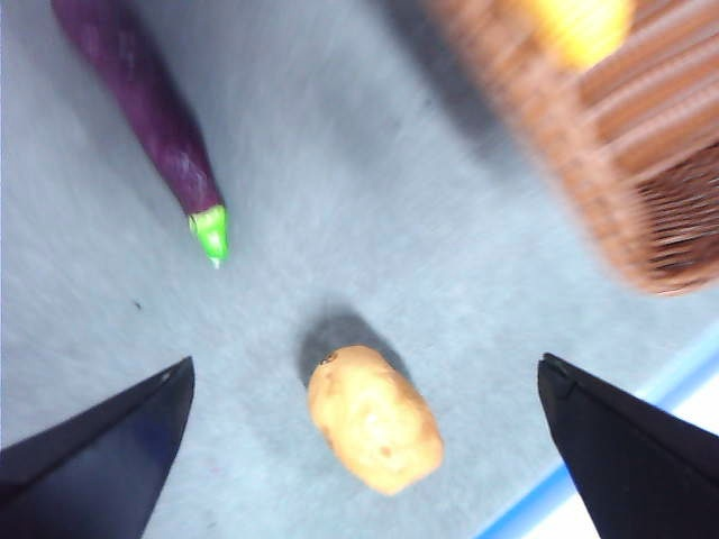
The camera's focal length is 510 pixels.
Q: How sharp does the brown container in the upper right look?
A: It looks blurry and out of focus.
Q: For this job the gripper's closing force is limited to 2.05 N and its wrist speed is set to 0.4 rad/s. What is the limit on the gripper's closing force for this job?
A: The closing force is limited to 2.05 N.
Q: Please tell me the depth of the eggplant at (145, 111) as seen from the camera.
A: 270 millimetres.
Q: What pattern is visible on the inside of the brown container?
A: Parallel ridges
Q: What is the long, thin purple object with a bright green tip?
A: An eggplant
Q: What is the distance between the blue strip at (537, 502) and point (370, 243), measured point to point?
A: 213 millimetres.
